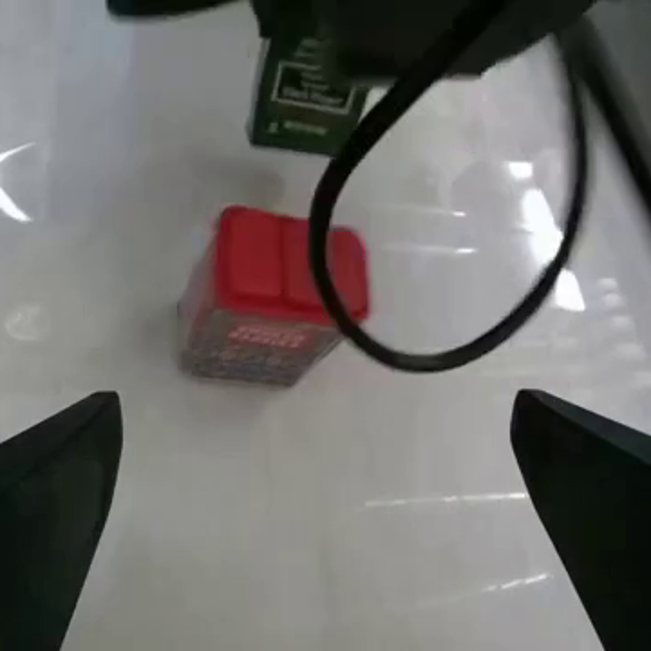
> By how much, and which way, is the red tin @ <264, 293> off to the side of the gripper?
1.4 centimeters to the left, more or less.
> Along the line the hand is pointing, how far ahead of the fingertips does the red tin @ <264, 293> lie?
11.9 centimeters forward.
